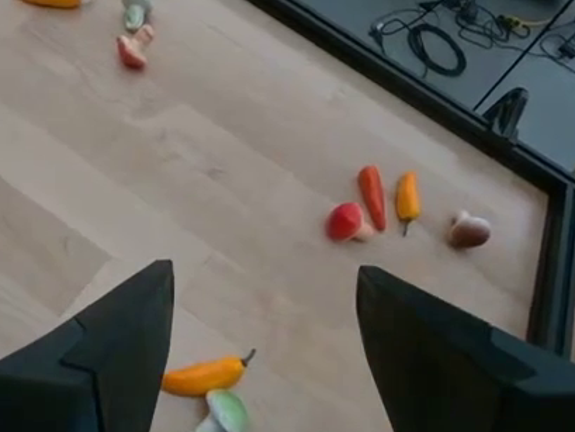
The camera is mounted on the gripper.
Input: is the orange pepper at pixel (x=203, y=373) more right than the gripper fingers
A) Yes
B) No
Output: B
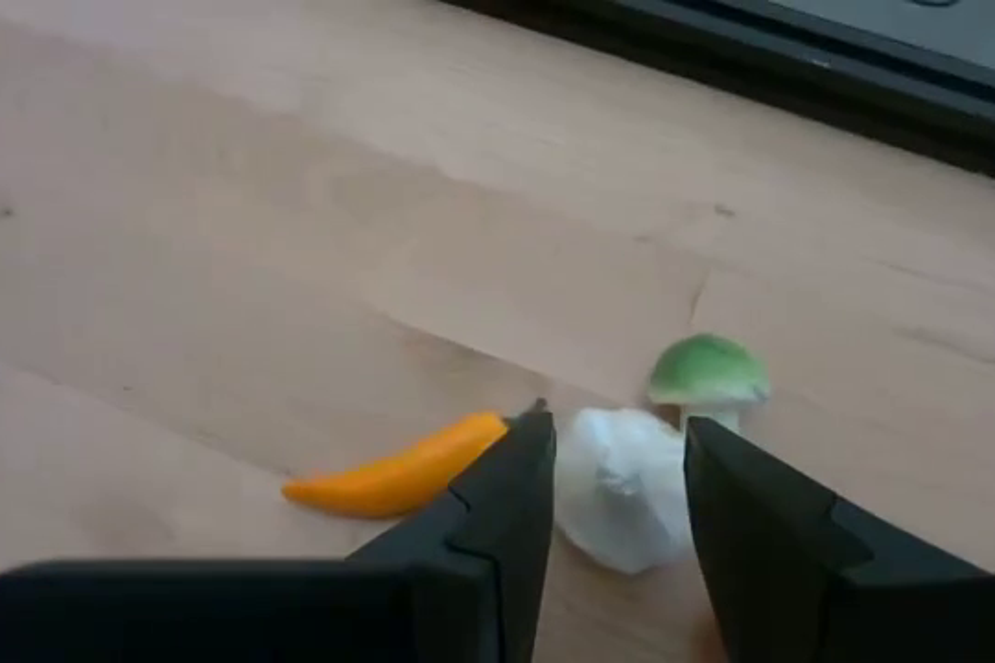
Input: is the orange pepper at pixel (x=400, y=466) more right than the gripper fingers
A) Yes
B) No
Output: B
